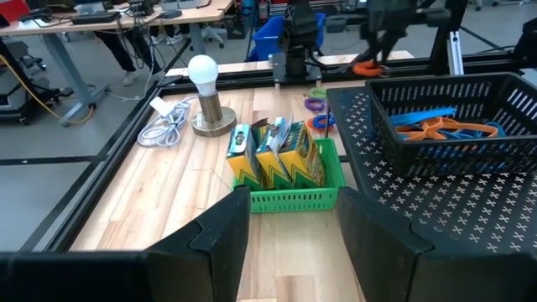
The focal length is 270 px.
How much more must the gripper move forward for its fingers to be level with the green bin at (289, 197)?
roughly 0.238 meters
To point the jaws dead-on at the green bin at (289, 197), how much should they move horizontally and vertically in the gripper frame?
0.015 meters right / 0.131 meters down
